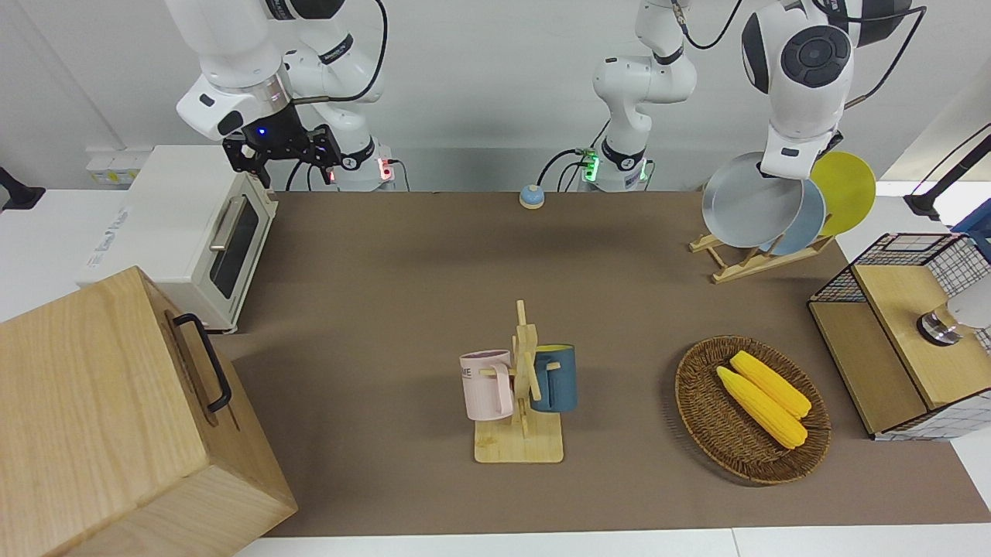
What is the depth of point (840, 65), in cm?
55.0
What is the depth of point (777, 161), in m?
0.69
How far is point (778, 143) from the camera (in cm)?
69.3
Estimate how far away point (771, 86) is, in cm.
61.6
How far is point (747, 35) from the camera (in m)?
0.65
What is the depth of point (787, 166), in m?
0.69
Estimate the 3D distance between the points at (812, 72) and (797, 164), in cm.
15.7
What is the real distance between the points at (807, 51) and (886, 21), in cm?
11.7
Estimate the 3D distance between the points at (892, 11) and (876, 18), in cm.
1.5
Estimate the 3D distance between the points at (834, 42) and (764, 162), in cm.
18.6
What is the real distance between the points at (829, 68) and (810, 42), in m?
0.04
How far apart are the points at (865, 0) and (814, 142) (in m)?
0.17
